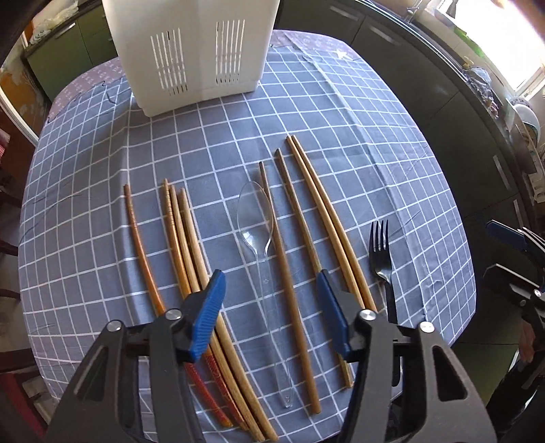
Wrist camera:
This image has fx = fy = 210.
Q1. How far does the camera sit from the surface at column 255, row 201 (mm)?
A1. about 168 mm

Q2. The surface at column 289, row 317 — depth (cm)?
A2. about 14.7 cm

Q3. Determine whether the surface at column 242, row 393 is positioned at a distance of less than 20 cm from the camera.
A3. yep

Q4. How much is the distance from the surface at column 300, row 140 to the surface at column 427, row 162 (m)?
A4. about 0.196 m

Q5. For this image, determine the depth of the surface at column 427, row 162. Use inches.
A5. about 9.0 in

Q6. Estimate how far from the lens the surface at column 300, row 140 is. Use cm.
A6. about 19.2 cm

